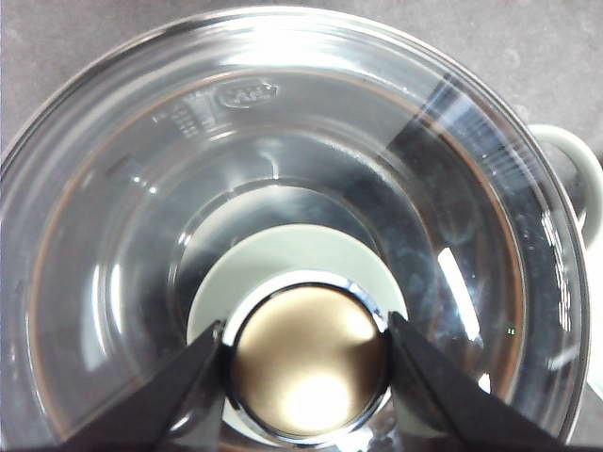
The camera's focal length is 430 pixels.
the point at 105,312 camera depth:
0.209m
the point at 502,240 camera depth:
0.197m
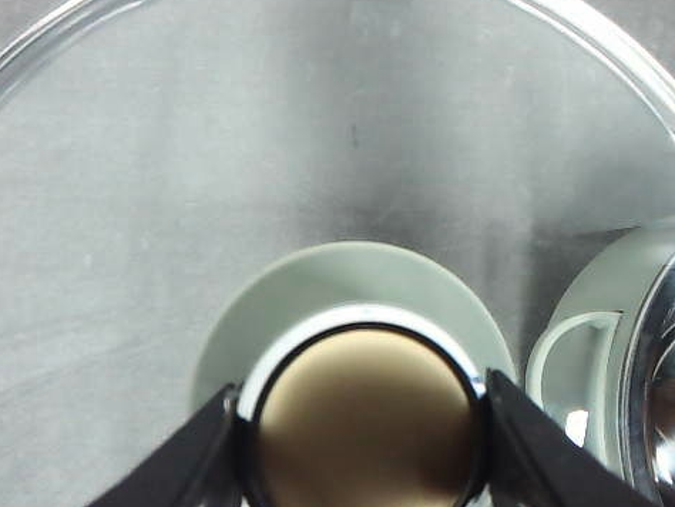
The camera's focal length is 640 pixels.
the point at 396,148 camera depth:
0.446m
the point at 576,224 camera depth:
0.436m
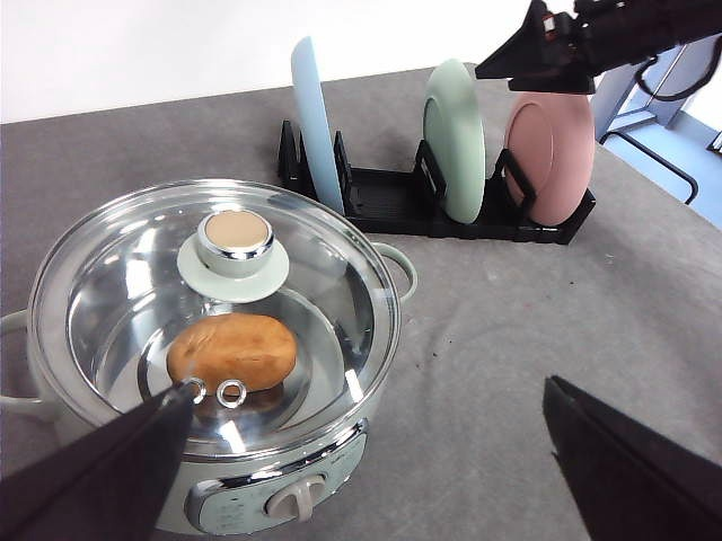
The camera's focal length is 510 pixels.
the point at 568,340 camera depth:
0.602m
the point at 133,132 camera depth:
0.687m
